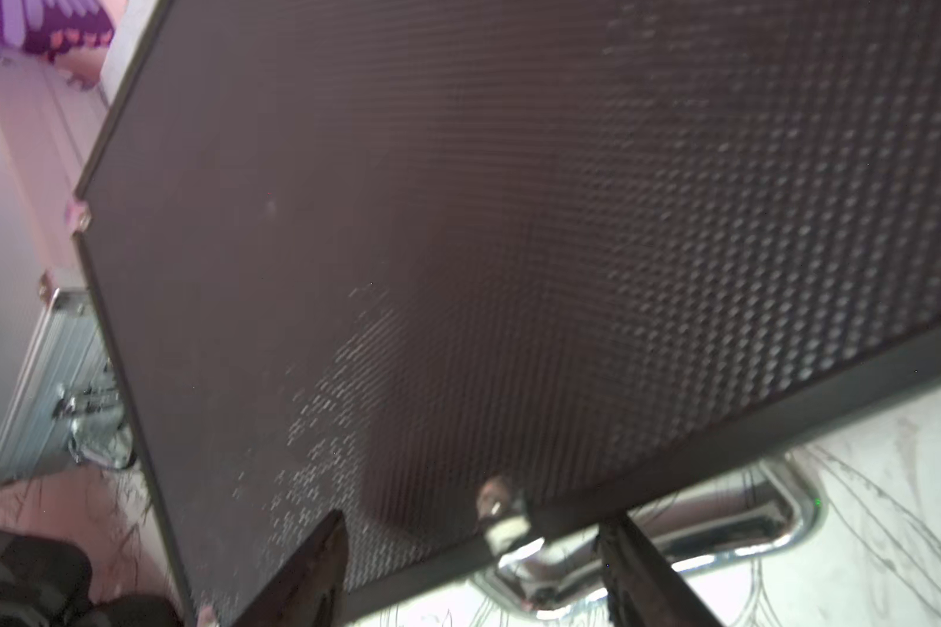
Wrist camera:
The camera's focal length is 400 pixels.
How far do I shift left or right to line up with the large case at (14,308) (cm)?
Left 26.9 centimetres.
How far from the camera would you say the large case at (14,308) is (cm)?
23.0 centimetres.
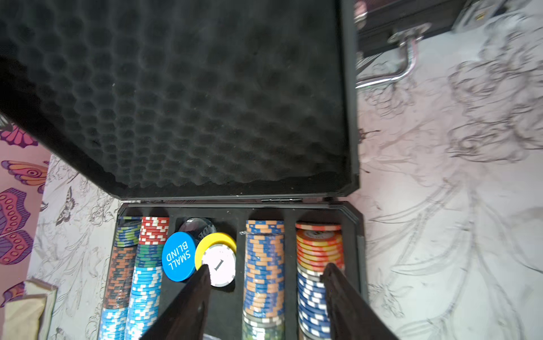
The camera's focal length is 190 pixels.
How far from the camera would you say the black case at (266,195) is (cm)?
19.1 centimetres.
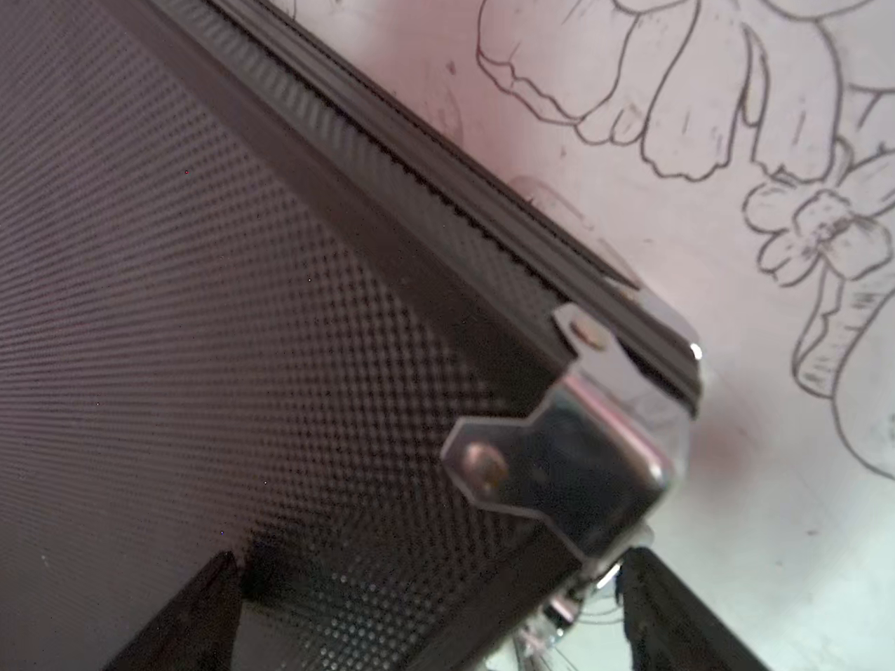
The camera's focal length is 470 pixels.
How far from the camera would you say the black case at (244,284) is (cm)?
8.5 centimetres.
